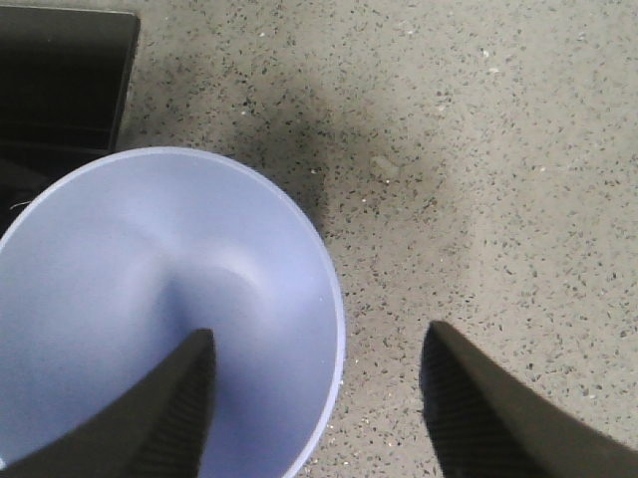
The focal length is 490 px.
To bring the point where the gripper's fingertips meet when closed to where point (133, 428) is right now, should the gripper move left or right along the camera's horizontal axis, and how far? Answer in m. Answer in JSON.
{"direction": "left", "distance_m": 0.029}

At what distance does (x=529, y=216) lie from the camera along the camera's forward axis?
0.844 feet

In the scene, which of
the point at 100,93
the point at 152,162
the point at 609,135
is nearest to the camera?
the point at 152,162

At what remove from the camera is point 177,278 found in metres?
0.26

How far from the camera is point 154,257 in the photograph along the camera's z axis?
25.2cm

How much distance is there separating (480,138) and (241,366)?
0.573 ft

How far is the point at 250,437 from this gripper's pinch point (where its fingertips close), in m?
0.12

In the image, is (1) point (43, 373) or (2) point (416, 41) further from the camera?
(2) point (416, 41)

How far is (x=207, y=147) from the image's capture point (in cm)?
27.8

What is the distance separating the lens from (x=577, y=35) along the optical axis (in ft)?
0.91

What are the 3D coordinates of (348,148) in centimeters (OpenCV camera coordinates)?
(1.4, -4.4, 27.1)

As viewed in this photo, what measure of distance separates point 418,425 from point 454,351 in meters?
0.16

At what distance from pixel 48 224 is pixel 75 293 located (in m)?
0.04

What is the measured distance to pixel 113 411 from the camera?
7.9 centimetres

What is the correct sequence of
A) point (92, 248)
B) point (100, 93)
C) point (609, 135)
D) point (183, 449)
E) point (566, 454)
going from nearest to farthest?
point (566, 454), point (183, 449), point (92, 248), point (609, 135), point (100, 93)

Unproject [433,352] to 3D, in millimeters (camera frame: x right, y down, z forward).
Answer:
(24, 27, 106)

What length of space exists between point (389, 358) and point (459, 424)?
158 mm

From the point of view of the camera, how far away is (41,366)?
21.1 centimetres

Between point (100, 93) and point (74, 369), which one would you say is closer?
point (74, 369)

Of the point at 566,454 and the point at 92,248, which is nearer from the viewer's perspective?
the point at 566,454

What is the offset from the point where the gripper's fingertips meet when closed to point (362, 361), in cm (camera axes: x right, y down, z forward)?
(1.9, 3.6, 13.1)

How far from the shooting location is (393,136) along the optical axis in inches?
10.65

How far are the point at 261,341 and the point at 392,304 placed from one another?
6.9 cm

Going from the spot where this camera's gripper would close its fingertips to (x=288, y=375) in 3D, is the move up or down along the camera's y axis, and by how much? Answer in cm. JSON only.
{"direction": "down", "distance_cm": 3.7}

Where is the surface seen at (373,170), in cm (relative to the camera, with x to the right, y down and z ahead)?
(2.8, -3.2, 26.7)

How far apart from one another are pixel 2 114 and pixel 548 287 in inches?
12.59

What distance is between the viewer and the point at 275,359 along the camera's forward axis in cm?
23.9
